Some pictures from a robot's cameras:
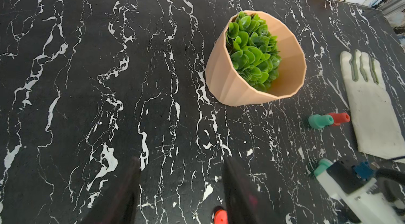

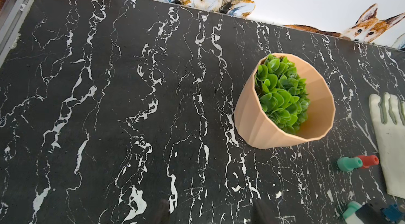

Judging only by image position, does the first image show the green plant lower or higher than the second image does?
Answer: higher
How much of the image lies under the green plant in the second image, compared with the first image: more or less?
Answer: less
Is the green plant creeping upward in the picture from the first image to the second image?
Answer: no
